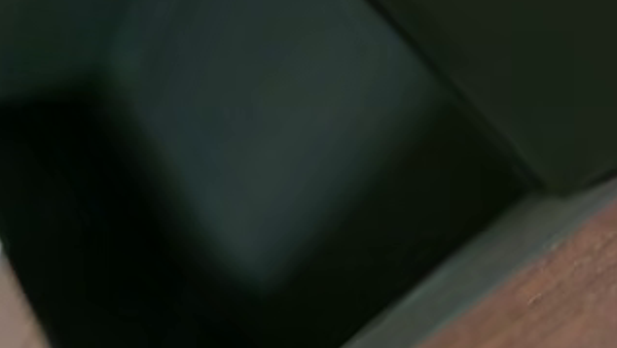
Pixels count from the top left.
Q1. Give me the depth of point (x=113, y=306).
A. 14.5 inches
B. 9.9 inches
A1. B

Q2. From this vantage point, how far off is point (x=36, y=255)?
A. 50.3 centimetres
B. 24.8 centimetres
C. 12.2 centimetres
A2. B

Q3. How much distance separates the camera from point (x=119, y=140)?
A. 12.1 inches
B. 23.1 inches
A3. A

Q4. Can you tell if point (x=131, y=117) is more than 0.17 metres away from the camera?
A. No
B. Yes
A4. B

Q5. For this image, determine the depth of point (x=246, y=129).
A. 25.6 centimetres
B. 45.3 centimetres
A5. A

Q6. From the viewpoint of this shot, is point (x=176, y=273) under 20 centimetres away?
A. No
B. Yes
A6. A

